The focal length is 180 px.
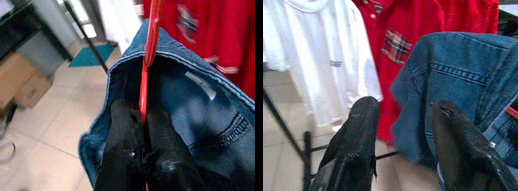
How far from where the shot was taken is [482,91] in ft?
0.739

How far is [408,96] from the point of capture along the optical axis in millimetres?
362

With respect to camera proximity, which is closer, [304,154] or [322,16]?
[322,16]

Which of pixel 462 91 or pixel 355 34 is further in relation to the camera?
pixel 355 34

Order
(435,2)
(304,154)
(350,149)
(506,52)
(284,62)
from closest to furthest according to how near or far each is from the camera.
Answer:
1. (350,149)
2. (506,52)
3. (435,2)
4. (284,62)
5. (304,154)

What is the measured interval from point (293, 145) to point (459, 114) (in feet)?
2.642

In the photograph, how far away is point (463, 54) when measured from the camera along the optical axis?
0.240 m

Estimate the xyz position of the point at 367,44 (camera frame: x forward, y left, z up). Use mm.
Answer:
(453, 58, 130)

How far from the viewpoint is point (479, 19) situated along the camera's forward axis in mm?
436

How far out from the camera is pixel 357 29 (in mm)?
434

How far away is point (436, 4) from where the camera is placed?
396mm

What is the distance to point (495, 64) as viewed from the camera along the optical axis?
0.209m

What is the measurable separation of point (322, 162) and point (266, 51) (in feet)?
1.974

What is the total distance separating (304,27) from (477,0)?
1.476 feet

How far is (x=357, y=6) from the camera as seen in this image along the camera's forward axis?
498 mm

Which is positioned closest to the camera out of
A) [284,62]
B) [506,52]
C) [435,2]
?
[506,52]

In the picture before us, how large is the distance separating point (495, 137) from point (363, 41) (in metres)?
0.354

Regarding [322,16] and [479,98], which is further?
[322,16]

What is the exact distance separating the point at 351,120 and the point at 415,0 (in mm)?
419

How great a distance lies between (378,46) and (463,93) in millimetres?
374

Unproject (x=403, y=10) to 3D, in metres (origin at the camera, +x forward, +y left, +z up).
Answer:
(0.440, -0.034, 0.213)

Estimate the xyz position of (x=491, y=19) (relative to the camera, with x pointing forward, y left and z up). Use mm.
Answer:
(430, -249, 187)

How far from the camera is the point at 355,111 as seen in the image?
0.263 feet
